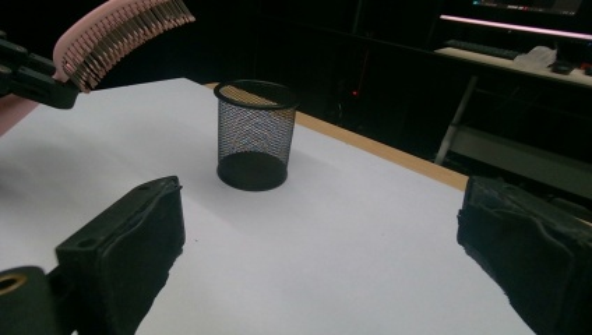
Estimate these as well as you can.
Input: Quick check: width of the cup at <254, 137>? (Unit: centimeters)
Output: 7.8 cm
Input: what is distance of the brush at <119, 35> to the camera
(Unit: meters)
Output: 0.247 m
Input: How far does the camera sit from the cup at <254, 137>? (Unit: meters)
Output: 0.302 m
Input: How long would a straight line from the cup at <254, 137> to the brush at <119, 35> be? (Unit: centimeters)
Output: 14.2 cm
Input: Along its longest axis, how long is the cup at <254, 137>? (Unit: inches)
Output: 5.0 in
